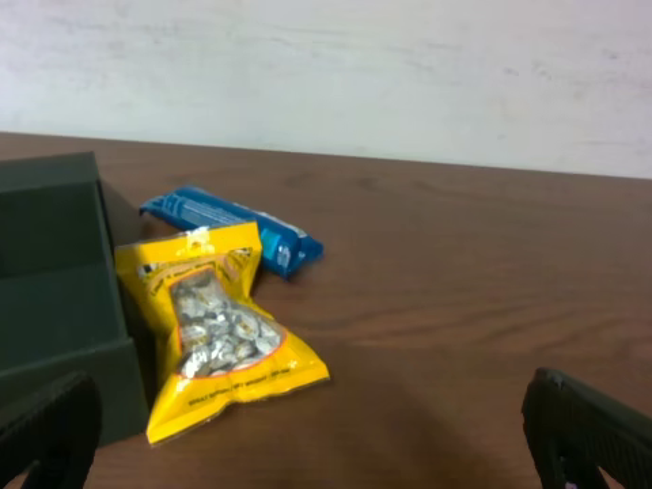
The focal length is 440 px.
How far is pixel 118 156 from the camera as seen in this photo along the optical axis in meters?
0.547

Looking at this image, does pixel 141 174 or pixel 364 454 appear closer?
pixel 364 454

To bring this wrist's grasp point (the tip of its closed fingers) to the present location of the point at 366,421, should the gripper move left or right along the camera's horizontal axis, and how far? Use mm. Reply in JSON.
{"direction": "right", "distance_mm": 29}

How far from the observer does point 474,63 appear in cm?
55.4

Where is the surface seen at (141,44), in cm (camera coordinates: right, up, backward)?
(-22.8, 24.8, -53.2)

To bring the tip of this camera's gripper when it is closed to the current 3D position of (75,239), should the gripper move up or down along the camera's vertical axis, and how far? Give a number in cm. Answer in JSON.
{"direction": "up", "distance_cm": 3.8}

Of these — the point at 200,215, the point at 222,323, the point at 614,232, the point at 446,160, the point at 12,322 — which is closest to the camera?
the point at 222,323

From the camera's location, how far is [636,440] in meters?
0.067

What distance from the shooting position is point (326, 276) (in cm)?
39.3

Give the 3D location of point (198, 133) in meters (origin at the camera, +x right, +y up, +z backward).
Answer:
(-0.174, 0.151, -0.595)

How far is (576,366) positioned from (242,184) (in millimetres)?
379

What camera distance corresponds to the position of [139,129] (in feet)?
1.938

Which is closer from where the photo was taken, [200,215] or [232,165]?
[200,215]

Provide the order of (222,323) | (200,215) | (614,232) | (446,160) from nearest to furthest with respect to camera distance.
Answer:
(222,323), (200,215), (614,232), (446,160)

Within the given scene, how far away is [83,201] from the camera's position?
0.335 meters

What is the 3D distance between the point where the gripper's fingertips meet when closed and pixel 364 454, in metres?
0.189

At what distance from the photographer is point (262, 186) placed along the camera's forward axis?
520 mm

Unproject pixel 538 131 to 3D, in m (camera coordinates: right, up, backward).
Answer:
(0.287, 0.154, -0.605)

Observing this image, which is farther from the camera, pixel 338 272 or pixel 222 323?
pixel 338 272

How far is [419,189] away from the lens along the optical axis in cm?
55.3

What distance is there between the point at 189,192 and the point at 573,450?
39.0 cm

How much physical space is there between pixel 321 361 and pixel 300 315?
0.066m

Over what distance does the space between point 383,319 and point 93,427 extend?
0.922 feet

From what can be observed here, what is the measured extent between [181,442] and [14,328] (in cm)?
15.9

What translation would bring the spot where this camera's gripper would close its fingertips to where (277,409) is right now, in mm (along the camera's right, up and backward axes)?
(-27, -69, -182)

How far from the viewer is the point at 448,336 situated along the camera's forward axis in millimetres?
347

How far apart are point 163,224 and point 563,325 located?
14.75 inches
